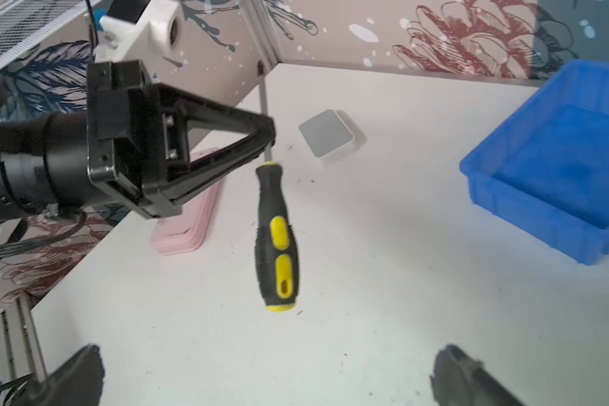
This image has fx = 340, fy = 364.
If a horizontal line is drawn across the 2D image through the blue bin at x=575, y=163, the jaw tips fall below it.
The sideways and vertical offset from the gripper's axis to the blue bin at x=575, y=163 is 13.1 inches right and 2.8 inches down.
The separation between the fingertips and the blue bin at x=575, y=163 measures 17.3 inches.
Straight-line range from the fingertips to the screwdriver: 3.9 inches.
